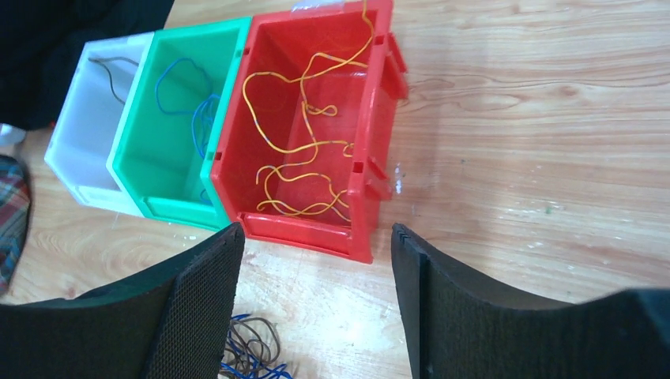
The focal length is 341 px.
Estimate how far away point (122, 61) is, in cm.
38.0
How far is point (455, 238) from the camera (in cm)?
24.9
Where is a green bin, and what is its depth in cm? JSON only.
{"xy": [130, 150], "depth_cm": 31.2}
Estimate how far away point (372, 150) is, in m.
0.247
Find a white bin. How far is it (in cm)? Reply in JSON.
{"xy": [74, 169], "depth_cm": 37.9}
